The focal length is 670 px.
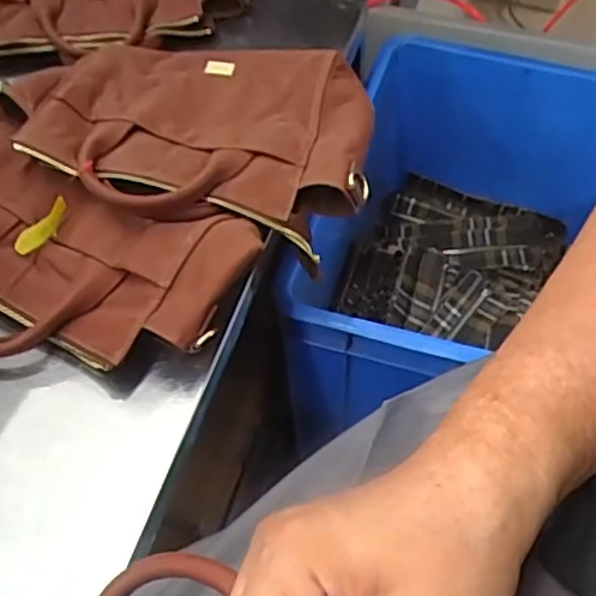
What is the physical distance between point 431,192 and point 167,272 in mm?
677

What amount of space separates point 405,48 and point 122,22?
1.221 feet

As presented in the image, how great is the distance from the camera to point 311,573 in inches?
7.71

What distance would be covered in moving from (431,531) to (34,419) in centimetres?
35.4

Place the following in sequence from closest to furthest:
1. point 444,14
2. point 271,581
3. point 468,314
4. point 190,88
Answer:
point 271,581, point 190,88, point 468,314, point 444,14

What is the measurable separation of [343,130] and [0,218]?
0.294 m

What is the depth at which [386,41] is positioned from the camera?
2.876 feet

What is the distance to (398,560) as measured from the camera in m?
0.195

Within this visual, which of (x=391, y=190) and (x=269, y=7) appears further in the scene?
(x=391, y=190)

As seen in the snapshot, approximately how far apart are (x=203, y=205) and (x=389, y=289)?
420 millimetres

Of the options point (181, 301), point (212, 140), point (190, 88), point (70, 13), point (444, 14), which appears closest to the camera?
point (181, 301)

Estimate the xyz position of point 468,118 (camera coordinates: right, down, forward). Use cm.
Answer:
(24.3, -25.7, 94.9)

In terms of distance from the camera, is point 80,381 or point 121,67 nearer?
point 80,381

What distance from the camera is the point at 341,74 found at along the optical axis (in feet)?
2.033

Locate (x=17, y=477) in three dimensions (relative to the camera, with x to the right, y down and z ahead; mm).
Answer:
(-188, 120, 457)

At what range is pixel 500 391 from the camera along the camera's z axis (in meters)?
0.237

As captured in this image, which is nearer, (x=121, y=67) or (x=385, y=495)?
(x=385, y=495)

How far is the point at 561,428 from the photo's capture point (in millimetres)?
224

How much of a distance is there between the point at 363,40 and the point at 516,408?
2.357 feet

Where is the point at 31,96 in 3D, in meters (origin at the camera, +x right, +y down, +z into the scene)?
(-0.216, -0.164, 0.554)

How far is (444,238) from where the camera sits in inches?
42.30

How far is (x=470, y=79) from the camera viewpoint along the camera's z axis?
901 mm

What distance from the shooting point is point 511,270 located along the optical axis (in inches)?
39.80
